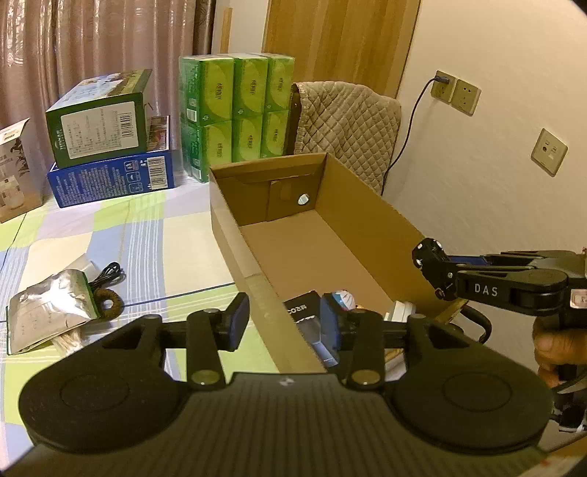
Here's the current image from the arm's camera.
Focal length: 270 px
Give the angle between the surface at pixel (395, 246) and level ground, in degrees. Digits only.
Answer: 88
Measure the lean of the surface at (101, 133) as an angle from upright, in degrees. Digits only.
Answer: 0
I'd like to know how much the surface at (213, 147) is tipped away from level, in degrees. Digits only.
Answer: 88
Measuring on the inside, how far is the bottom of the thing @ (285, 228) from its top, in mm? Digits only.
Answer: 128
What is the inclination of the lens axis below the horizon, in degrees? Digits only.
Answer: 43
